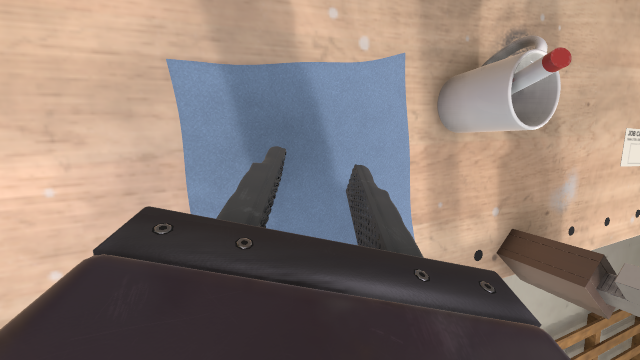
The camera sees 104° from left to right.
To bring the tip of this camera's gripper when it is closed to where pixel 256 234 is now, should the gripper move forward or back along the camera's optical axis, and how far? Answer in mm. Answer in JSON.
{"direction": "back", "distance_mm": 114}

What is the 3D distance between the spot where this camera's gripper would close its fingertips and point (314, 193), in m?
0.11

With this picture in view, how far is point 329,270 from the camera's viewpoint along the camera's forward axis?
0.07 m

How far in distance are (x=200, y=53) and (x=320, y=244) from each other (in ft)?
0.79

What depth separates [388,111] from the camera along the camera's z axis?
0.31 metres

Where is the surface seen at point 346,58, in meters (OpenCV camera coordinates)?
(0.030, -0.137, 0.285)

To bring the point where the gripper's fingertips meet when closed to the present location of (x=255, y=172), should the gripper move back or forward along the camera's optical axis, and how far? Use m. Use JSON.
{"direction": "back", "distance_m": 0.055}

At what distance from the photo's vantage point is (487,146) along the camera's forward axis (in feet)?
1.23

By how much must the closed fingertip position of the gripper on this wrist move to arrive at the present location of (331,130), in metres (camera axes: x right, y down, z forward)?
(0.015, -0.050, 0.103)

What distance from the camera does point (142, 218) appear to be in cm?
6.6

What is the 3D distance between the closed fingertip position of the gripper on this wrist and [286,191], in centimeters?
10.1

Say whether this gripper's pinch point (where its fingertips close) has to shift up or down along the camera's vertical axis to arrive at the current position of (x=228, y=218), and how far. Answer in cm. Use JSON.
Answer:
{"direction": "down", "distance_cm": 2.0}

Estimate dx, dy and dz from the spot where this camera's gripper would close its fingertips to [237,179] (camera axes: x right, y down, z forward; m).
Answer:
(-0.082, 0.006, 0.073)

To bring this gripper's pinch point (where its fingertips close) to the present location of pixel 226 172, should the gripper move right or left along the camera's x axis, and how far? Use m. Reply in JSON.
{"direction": "left", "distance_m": 0.092}

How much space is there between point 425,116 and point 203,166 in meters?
0.28

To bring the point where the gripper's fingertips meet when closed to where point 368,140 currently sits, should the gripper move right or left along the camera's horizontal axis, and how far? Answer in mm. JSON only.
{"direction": "right", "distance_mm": 61}

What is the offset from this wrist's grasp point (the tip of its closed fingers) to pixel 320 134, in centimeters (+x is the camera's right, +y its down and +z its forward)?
(0.3, -4.5, 9.9)

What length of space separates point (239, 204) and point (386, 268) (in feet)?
0.20

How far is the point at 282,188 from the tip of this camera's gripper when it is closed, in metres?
0.10

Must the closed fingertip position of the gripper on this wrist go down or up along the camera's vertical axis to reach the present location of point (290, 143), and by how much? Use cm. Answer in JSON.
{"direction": "up", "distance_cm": 3.3}
